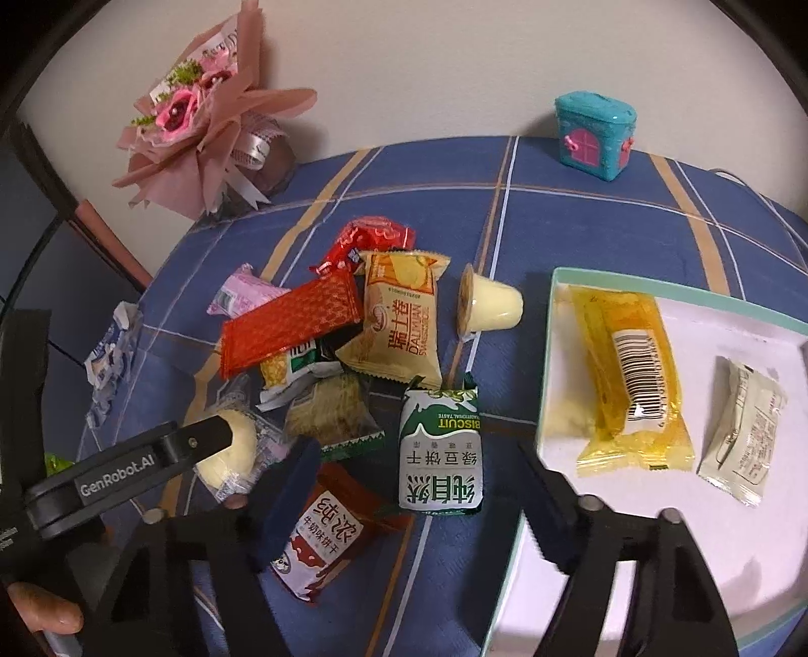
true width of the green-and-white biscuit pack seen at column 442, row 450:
4.1 cm
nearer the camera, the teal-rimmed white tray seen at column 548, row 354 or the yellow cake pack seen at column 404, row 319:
the teal-rimmed white tray
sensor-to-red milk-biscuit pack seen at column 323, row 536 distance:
14.1 cm
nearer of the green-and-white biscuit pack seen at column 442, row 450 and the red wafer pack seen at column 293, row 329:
the green-and-white biscuit pack
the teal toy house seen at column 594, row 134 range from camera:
21.0 cm
